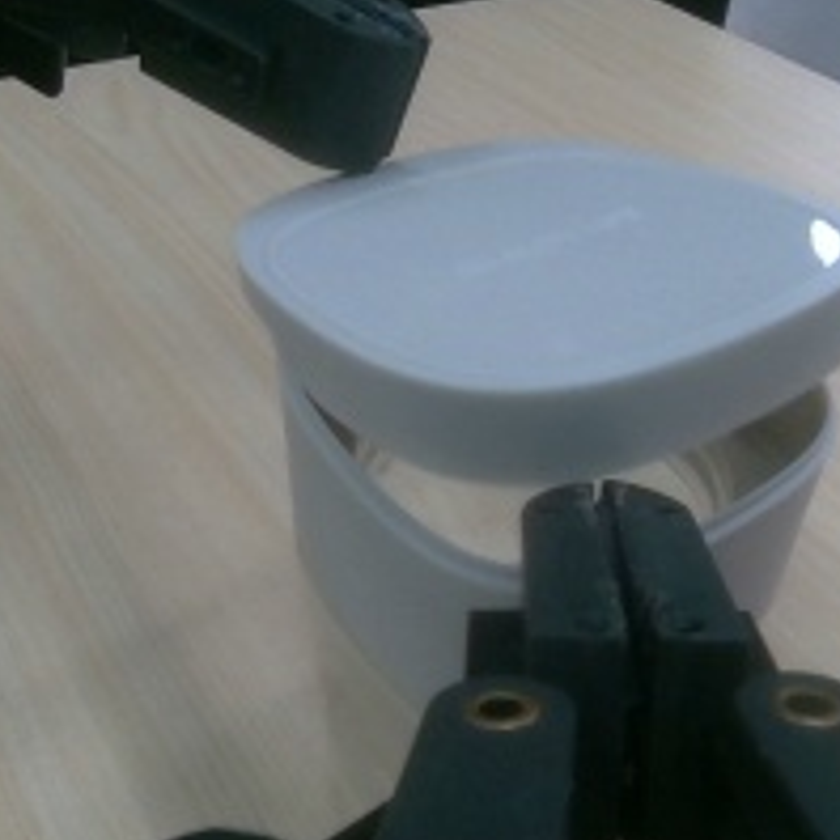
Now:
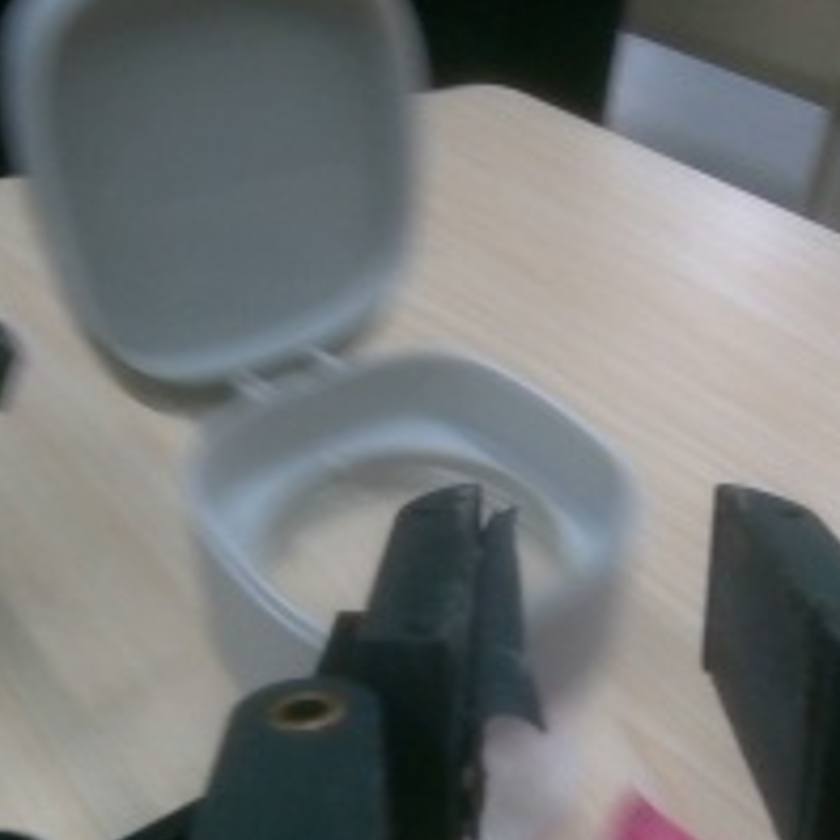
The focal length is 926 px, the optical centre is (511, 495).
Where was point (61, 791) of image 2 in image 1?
[131, 713]
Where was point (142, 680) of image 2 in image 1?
[220, 598]
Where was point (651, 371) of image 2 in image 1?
hidden
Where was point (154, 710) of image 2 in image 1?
[232, 631]
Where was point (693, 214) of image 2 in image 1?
[832, 126]
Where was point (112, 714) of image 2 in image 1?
[187, 632]
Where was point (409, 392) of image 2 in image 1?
moved
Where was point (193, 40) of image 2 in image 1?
out of view
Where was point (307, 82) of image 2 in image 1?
out of view
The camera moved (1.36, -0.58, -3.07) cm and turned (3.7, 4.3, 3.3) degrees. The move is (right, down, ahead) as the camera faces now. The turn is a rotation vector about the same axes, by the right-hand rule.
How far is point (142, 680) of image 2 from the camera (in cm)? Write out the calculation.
Same point in image 1: (220, 598)
Lens distortion: small
With the camera's turn undone = (220, 598) rotated by (-3.7, -4.3, -3.3) degrees = (147, 682)
Shift in x = 147 − 142 = 5 px, too small to triangulate
Depth ≈ 25.3 cm
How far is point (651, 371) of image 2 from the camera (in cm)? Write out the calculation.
Same point in image 1: hidden, so can't triangulate
Depth ≈ 38.9 cm
